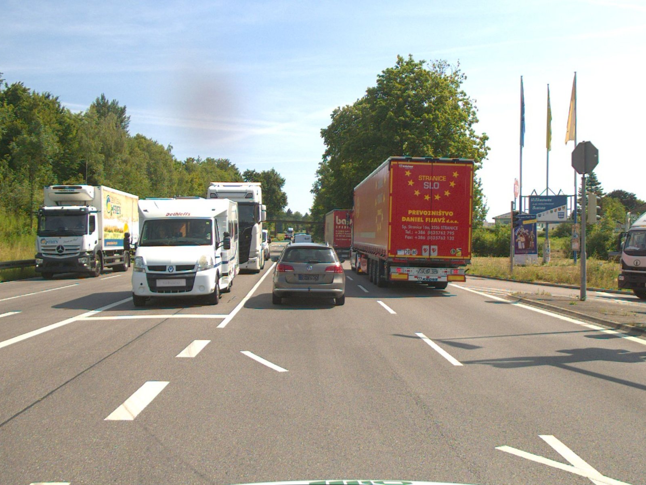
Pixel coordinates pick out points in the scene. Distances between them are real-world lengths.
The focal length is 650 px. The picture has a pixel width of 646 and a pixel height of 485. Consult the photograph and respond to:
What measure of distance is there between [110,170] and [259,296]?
62.0m

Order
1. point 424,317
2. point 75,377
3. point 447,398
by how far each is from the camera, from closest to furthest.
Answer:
point 447,398, point 75,377, point 424,317

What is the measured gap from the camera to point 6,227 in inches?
1905

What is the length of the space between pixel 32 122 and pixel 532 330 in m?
55.8

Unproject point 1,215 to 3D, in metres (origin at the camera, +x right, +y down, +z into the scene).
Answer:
(-24.55, -1.98, 49.88)

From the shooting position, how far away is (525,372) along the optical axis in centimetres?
796

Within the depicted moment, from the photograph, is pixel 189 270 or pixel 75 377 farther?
pixel 189 270

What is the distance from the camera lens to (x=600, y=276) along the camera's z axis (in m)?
30.3

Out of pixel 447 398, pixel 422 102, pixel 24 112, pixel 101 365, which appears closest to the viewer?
pixel 447 398

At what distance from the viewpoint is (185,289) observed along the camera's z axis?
15.0 meters

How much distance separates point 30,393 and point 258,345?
374 cm

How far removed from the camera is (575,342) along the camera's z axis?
35.9 feet

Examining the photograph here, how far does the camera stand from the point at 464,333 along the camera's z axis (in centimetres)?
1151

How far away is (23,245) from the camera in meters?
44.1

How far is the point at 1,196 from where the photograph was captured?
53.3 metres

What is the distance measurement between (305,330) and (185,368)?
12.4ft

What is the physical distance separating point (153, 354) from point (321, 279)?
6196mm

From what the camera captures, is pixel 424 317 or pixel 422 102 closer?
pixel 424 317

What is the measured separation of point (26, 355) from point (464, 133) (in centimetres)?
5268

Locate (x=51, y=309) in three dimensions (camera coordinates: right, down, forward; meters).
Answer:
(-6.67, 1.57, 16.04)

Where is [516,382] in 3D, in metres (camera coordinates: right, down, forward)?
(2.23, 1.53, 7.49)

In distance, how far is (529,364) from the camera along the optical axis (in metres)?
8.65

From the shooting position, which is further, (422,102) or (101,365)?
(422,102)
